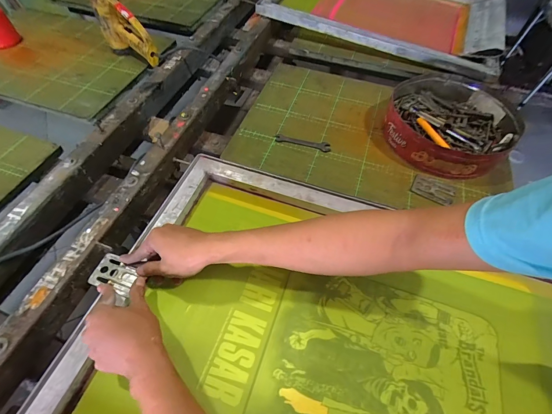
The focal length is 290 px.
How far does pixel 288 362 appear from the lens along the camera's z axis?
40.1 centimetres

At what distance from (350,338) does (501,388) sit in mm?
204

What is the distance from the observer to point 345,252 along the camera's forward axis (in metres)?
0.363

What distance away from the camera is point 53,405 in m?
0.351

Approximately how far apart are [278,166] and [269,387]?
0.399 metres

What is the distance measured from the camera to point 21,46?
2.689 feet

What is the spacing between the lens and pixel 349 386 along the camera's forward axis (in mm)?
385

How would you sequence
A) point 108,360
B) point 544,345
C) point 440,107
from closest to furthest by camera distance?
point 108,360
point 544,345
point 440,107

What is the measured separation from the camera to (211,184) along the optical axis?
57.2 cm

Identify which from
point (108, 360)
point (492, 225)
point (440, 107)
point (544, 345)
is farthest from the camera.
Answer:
point (440, 107)

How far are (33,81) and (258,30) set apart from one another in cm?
63.1

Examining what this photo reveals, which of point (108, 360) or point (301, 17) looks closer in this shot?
point (108, 360)

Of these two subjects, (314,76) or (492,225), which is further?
(314,76)

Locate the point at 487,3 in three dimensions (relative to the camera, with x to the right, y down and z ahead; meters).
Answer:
(0.722, -0.694, 0.976)

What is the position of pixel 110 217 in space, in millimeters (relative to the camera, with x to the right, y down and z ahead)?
(-277, 18, 477)

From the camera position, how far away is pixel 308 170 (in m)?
0.601

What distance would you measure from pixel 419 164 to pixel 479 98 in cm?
25.0

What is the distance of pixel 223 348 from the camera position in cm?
41.0

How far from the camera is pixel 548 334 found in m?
0.421

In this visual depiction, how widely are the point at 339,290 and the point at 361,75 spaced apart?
68.0 cm

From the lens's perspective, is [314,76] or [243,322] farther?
[314,76]

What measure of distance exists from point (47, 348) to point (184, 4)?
1.028 meters

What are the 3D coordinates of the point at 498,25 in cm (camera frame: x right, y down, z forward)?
(68.3, -55.8, 87.8)
